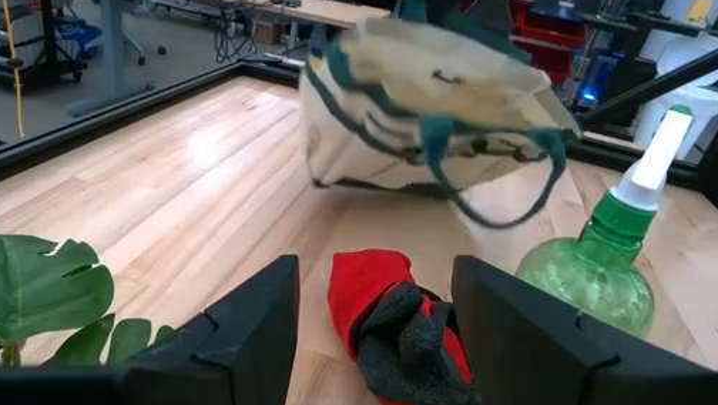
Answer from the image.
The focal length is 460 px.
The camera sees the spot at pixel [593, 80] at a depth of 366.5 centimetres.
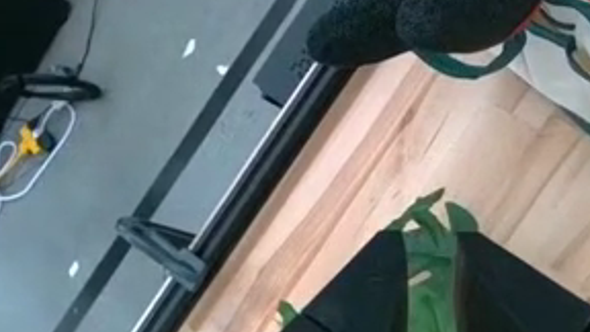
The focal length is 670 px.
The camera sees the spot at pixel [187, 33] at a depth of 200.4 centimetres.
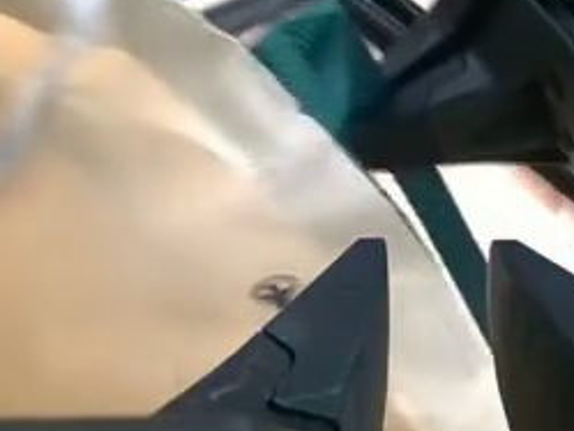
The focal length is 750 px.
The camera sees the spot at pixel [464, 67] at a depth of 20.1 centimetres.
